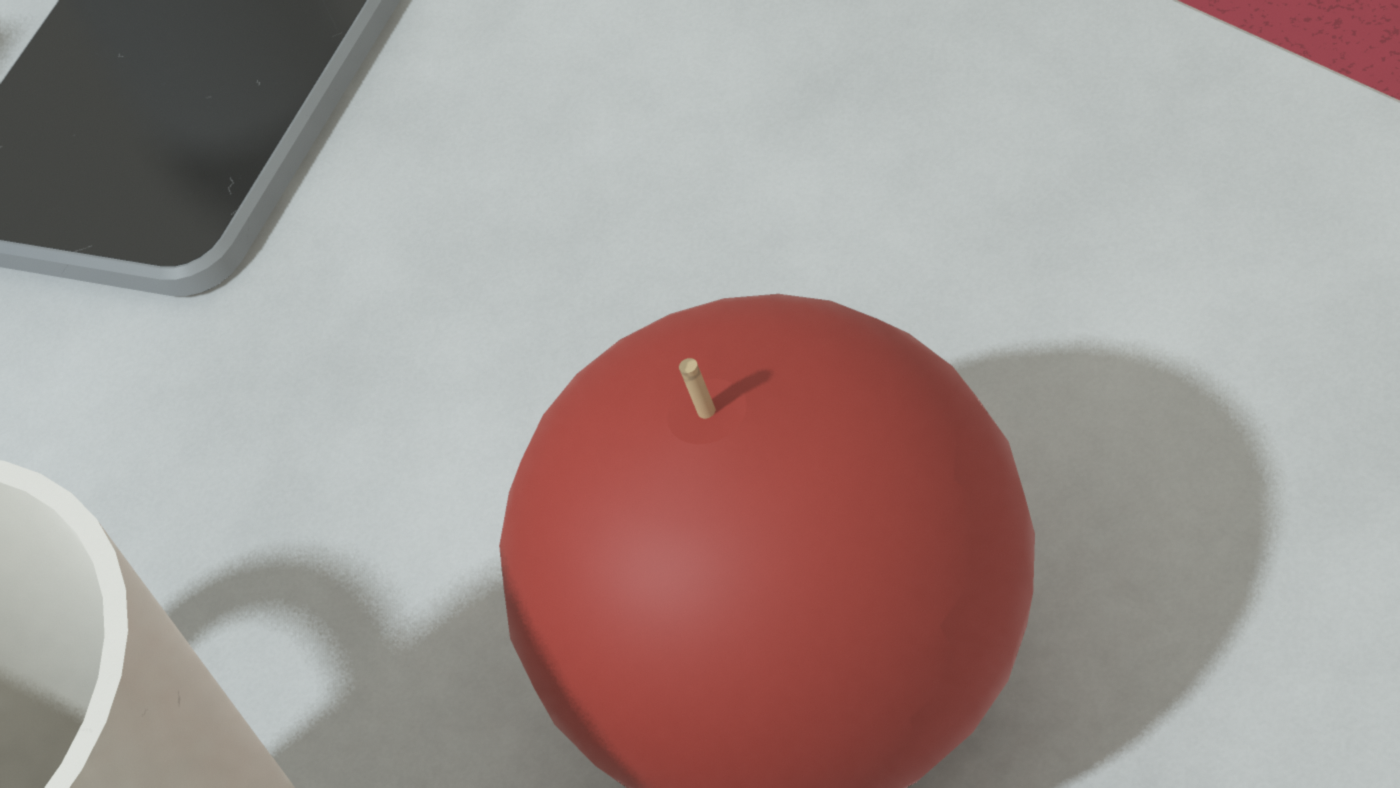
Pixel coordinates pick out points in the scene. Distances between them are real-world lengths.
what is distance between the spot at (976, 765) and the spot at (879, 610)
The distance is about 5.8 cm.
Estimate how far from the lens the spot at (976, 765) is.
Depth: 39.8 cm.
Estimate how far from the lens the spot at (136, 189) is.
Roughly 51.5 cm.
whats closer to the camera the spot at (879, 610) or the spot at (745, 7)
It's the spot at (879, 610).
What distance is the spot at (1, 761) from the camera at?
It's about 38.9 cm away.
Quick one: the spot at (722, 385) or the spot at (1157, 49), which is farther out from the camera?
I'd go with the spot at (1157, 49).
